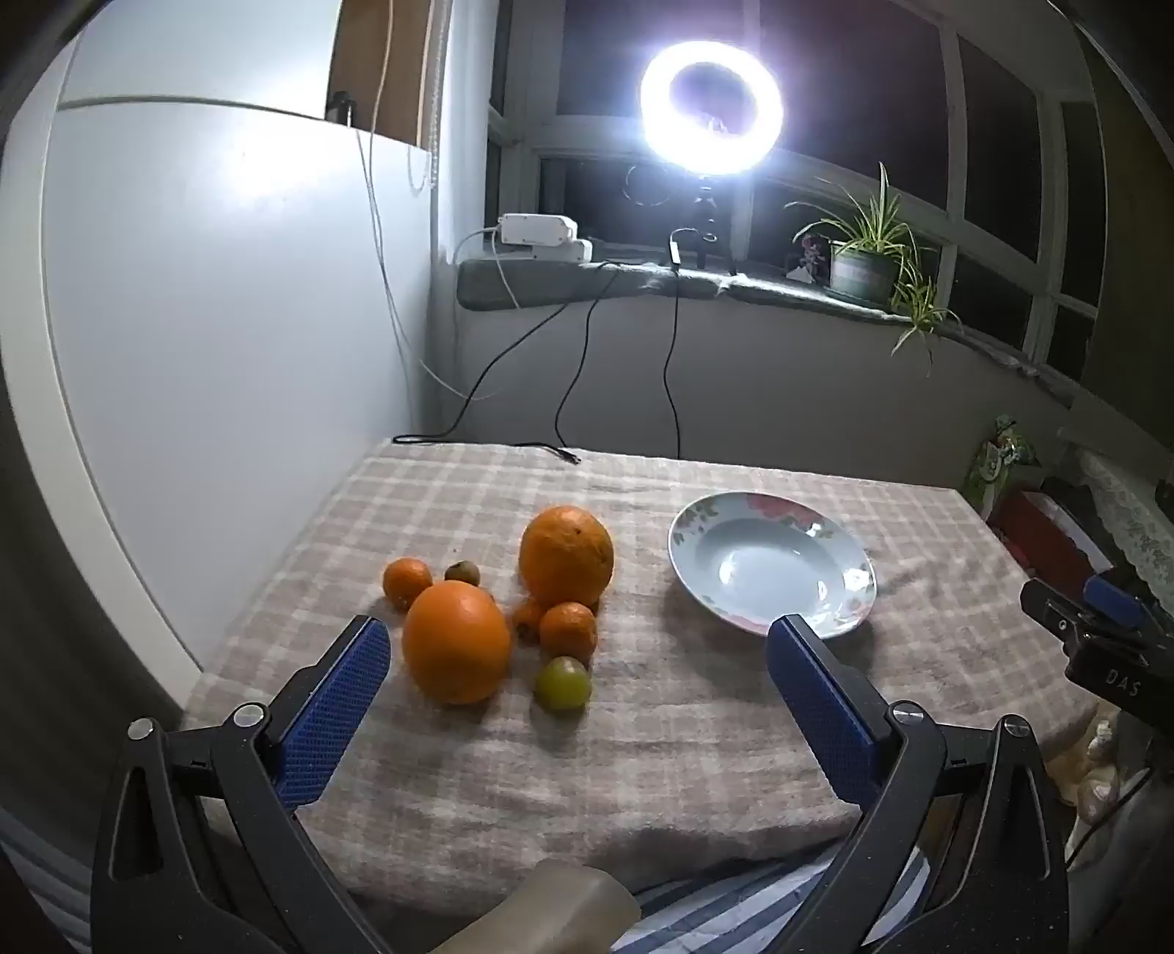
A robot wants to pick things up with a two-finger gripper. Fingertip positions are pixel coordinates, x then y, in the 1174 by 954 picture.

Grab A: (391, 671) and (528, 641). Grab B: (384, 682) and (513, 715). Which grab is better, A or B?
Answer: A

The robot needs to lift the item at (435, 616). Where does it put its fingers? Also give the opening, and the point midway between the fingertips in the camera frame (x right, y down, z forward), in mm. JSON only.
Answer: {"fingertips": [[389, 661], [526, 635]], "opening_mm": 85, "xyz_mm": [-71, 94, 249]}

